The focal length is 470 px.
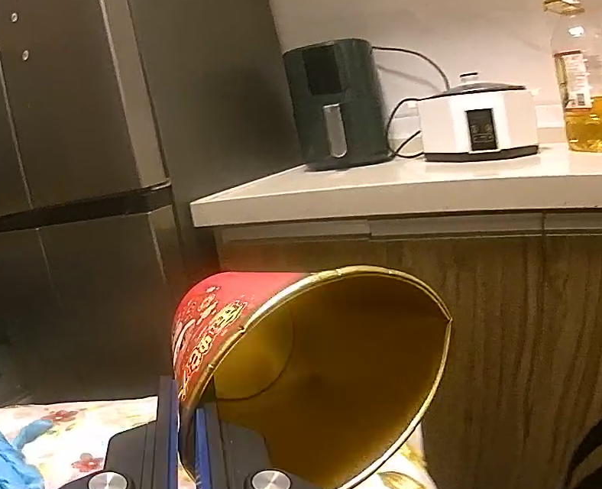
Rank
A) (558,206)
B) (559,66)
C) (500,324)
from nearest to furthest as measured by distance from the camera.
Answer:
(558,206), (500,324), (559,66)

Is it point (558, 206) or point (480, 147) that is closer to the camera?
point (558, 206)

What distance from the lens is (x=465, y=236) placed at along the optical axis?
2.384ft

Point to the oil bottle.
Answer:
(587, 80)

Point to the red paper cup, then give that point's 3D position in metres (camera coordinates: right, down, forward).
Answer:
[310,367], at (0.005, 0.046, 0.177)

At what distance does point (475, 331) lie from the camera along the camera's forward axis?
0.76 meters

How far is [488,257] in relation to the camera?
0.72 m

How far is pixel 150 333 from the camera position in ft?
2.94

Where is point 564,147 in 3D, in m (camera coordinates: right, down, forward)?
(0.641, -0.233, 0.982)

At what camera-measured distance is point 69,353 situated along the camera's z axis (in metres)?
1.04

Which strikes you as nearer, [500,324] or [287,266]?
[500,324]

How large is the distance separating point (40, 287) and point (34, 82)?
503 mm

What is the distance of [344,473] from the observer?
144 mm

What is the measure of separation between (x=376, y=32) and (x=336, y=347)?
1.22m

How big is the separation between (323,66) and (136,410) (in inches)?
34.60

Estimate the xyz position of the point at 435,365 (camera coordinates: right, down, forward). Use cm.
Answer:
(4.6, 3.8, 14.9)

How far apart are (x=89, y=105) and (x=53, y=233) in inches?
12.81

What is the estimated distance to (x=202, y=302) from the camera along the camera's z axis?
14.2cm

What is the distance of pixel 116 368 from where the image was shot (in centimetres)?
97.8
